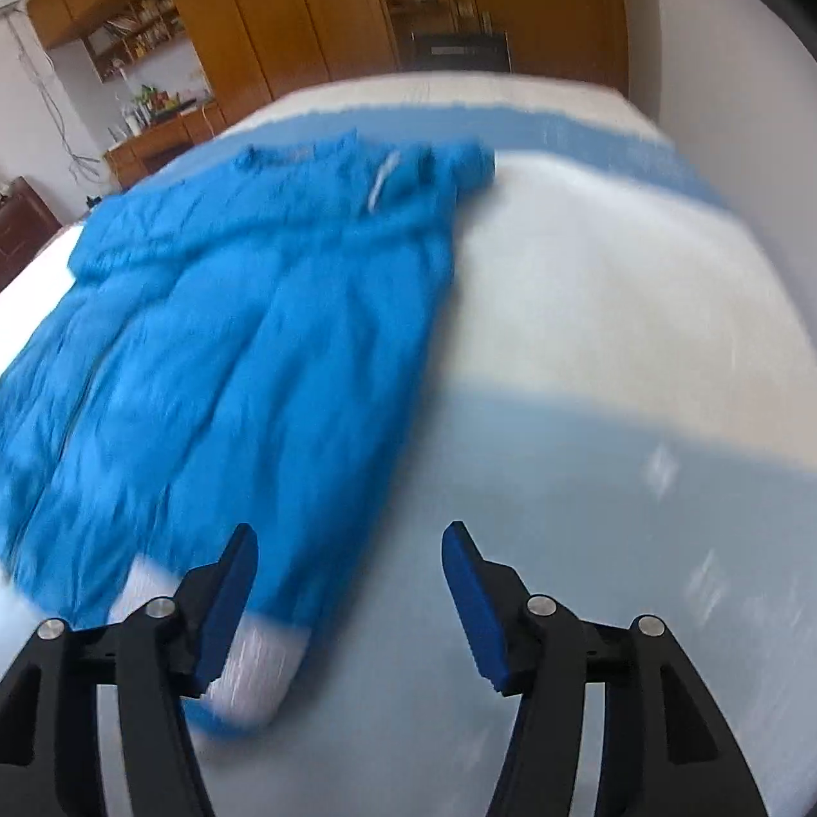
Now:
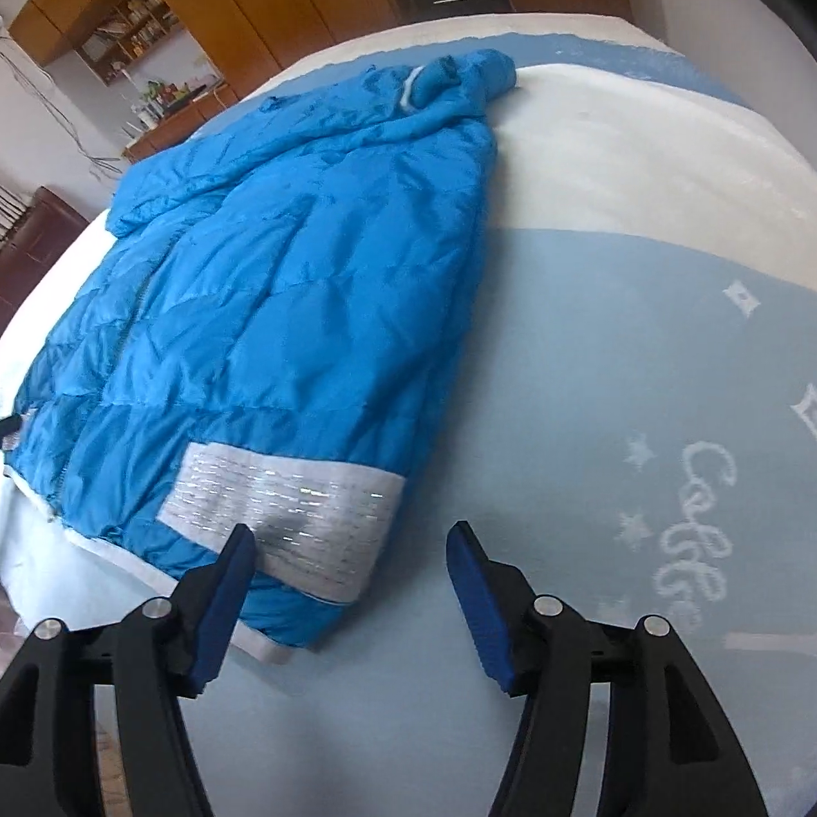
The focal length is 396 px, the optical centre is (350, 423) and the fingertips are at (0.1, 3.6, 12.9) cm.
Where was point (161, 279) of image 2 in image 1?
[112, 365]
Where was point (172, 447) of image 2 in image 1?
[118, 559]
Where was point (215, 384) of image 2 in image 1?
[157, 510]
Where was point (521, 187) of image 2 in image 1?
[468, 328]
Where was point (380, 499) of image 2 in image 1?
[292, 646]
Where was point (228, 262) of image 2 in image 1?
[175, 373]
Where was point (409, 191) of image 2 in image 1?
[354, 330]
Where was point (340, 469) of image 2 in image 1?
[261, 618]
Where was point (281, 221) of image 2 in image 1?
[228, 341]
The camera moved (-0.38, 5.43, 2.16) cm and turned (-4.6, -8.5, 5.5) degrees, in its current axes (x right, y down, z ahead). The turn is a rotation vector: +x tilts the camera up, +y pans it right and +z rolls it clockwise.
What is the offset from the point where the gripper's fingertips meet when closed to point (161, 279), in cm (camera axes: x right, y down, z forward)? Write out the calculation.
Match in image 1: (112, 365)
Lens distortion: too large to triangulate
Depth by eye: about 24.2 cm
Right of the camera: about -13.3 cm
Down from the camera: about -10.1 cm
Offset = (right, down, depth) - fingertips = (-13.3, -10.1, 24.2) - (0.1, 3.6, 12.9) = (-13.4, -13.7, 11.3) cm
Would closing now pinch that exact spot? no
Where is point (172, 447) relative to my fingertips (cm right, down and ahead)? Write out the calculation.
Match in image 1: (118, 559)
Lens distortion: too large to triangulate
Depth by eye: about 16.7 cm
Right of the camera: about -8.1 cm
Down from the camera: about 1.1 cm
Offset = (right, down, depth) - fingertips = (-8.1, 1.1, 16.7) - (0.1, 3.6, 12.9) = (-8.2, -2.5, 3.8) cm
Would closing now pinch that exact spot? no
